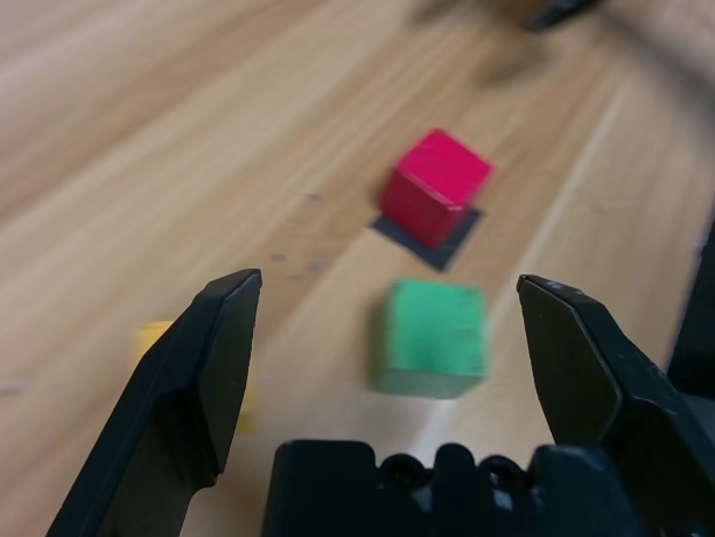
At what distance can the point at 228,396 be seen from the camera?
90 mm

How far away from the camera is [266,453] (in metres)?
0.18

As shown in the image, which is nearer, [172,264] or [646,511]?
[646,511]

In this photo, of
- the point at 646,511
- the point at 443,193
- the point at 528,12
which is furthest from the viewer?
the point at 528,12

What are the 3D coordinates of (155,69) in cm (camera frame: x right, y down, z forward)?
(-12.4, -12.2, 28.0)

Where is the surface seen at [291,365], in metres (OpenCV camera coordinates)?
(-0.030, 0.043, 0.205)

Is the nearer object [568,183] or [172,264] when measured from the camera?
[172,264]

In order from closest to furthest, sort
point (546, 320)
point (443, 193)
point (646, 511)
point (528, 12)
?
1. point (646, 511)
2. point (546, 320)
3. point (443, 193)
4. point (528, 12)

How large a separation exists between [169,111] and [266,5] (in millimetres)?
123

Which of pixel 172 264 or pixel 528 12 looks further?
pixel 528 12

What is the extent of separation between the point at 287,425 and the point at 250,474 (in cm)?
2.3

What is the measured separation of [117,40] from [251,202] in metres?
0.15

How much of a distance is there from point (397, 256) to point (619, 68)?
0.878 ft

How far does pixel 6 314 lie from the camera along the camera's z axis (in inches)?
7.68

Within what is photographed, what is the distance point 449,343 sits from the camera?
7.17 inches

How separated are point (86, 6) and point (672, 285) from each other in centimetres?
40.2

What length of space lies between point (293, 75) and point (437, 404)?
0.728 ft

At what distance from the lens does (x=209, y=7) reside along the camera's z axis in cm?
31.6

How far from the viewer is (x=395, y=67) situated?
1.042 ft

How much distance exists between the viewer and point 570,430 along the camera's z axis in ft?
0.30

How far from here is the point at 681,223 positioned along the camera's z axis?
28.7cm

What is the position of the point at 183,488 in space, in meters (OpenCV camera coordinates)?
(-0.031, 0.039, 0.080)

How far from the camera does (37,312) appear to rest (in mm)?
198
